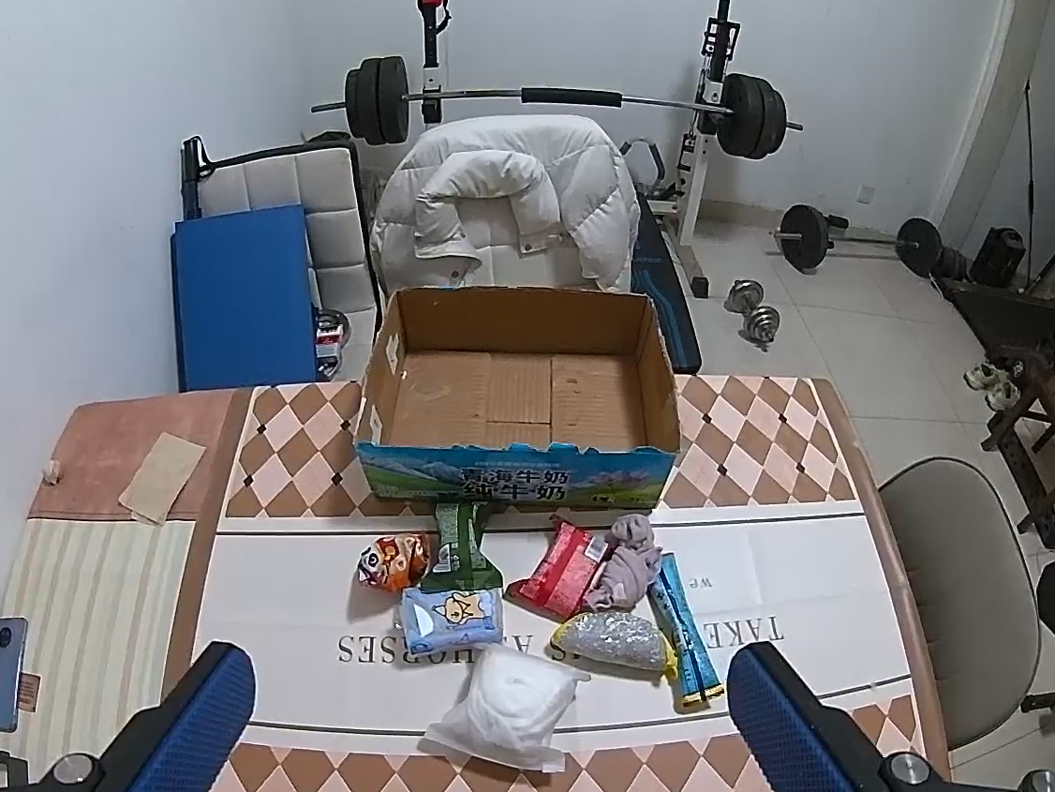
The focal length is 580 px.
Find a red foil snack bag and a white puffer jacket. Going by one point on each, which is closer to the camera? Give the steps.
Red foil snack bag: at (560, 582), depth ≈ 56.0 cm
White puffer jacket: at (497, 197), depth ≈ 110.3 cm
Comparison: 56.0 < 110.3
Closer: red foil snack bag
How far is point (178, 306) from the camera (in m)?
1.05
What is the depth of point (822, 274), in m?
2.05
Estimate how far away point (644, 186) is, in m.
2.06
